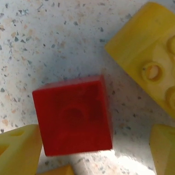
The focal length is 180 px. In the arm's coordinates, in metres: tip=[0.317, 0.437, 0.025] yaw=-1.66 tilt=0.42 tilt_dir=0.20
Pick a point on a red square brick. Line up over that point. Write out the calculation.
Red square brick: at (72, 115)
Spot straight below the gripper: (95, 133)
Error right in the picture ≈ -0.008 m
Error up in the picture ≈ 0.014 m
Picture right, in the arm's axes = (cos(yaw), sin(yaw)) = (cos(-1.66), sin(-1.66)) = (-0.089, -0.996)
Picture up, in the arm's axes = (-sin(yaw), cos(yaw)) = (0.996, -0.089)
Move = error right × picture right + error up × picture up = -0.008 × (-0.089, -0.996) + 0.014 × (0.996, -0.089) = (0.015, 0.007) m
Goal = tip + move = (0.317, 0.437) + (0.015, 0.007) = (0.332, 0.444) m
Distance to move = √(0.015² + 0.007²) = 0.017 m
Lined up to begin with (within 0.02 m)? 0.017 < 0.02, so yes
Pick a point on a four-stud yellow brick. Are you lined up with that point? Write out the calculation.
Four-stud yellow brick: at (172, 66)
Spot straight below the gripper: (95, 133)
Error right in the picture ≈ 0.034 m
Error up in the picture ≈ 0.035 m
Picture right, in the arm's axes = (cos(yaw), sin(yaw)) = (cos(-1.66), sin(-1.66)) = (-0.089, -0.996)
Picture up, in the arm's axes = (-sin(yaw), cos(yaw)) = (0.996, -0.089)
Move = error right × picture right + error up × picture up = 0.034 × (-0.089, -0.996) + 0.035 × (0.996, -0.089) = (0.032, -0.037) m
Goal = tip + move = (0.317, 0.437) + (0.032, -0.037) = (0.349, 0.400) m
Distance to move = √(0.032² + (-0.037)²) = 0.049 m
Lined up (within 0.02 m)? 0.049 ≥ 0.02, so no
